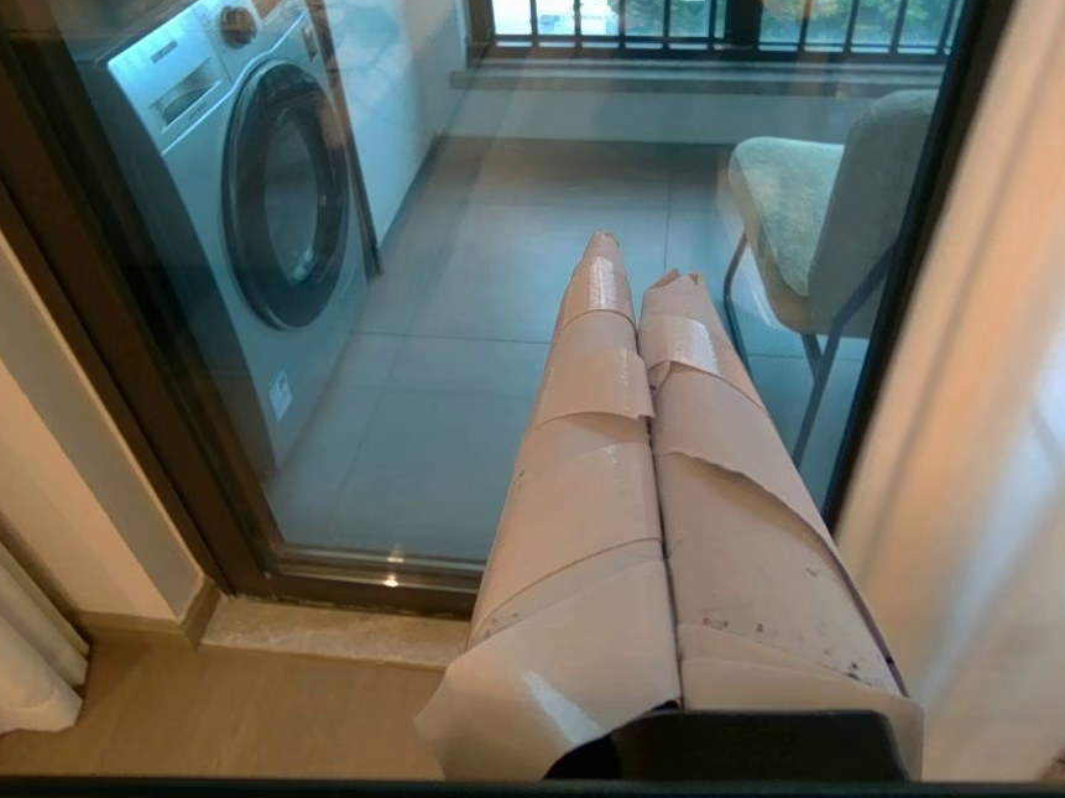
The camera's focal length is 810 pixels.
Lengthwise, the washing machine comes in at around 0.459 m.
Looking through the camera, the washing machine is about 0.793 m away.
